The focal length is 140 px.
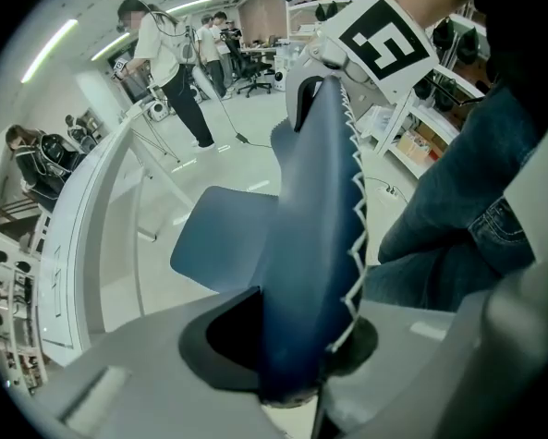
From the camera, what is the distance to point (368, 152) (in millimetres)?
1207

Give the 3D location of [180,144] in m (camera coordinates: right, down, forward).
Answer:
(-1.225, -0.982, 1.502)

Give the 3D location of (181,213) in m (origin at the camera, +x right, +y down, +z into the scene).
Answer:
(-0.779, -0.053, 1.053)

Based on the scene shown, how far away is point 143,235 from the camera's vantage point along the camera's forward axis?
0.85 m

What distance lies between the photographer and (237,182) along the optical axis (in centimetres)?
112.9

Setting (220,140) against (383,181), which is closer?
(383,181)

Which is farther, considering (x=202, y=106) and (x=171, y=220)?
(x=202, y=106)

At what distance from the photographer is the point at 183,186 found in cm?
117.4

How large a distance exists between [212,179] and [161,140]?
1614 mm

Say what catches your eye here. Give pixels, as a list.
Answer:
- blue backrest [313,249]

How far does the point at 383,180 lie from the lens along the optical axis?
105.6cm

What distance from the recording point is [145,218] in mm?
1062

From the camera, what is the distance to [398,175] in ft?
3.52

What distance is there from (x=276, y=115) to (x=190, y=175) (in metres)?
1.30

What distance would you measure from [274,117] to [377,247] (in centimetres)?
181.1

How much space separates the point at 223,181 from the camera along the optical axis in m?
1.15

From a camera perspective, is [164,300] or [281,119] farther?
[281,119]

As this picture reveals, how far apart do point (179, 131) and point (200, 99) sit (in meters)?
1.16
